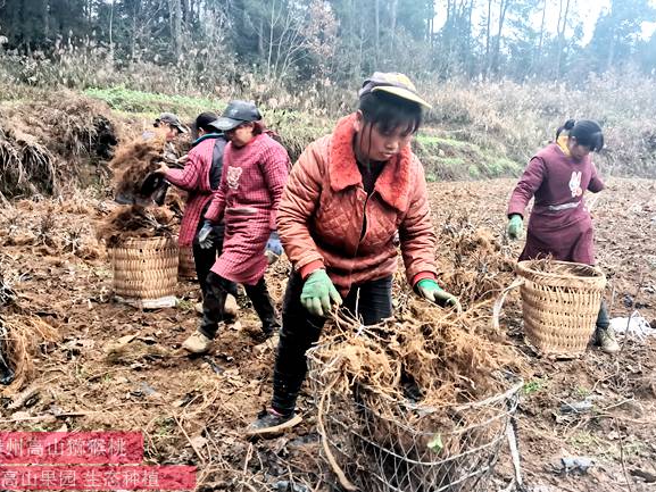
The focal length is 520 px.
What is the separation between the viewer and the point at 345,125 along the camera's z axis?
2173 mm

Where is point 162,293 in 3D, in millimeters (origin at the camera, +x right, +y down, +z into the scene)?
(-1419, 408, 4371)

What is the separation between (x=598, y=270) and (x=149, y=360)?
3210 millimetres

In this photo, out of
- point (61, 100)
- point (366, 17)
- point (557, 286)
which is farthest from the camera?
point (366, 17)

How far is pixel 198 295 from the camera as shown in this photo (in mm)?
4753

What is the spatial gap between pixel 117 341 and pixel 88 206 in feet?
14.0

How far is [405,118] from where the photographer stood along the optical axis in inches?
76.7

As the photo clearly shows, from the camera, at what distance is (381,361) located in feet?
5.67

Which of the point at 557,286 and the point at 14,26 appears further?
the point at 14,26

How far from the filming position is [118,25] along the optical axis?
18.8 meters

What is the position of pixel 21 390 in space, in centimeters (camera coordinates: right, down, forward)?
(-175, 82, 289)

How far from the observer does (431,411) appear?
1.59 m

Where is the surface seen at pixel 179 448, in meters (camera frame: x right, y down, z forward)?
(-0.74, 1.01, 2.55)

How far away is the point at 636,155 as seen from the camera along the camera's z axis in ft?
57.5

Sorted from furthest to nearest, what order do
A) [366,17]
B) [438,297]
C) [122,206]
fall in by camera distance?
[366,17], [122,206], [438,297]

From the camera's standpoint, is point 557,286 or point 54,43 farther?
point 54,43

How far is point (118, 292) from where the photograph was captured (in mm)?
4312

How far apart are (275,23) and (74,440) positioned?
65.0 ft

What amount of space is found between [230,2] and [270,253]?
2004 centimetres

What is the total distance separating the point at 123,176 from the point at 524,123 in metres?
16.9

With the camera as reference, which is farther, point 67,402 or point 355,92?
point 355,92

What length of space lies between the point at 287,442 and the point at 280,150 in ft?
6.19

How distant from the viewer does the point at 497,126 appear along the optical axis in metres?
17.8
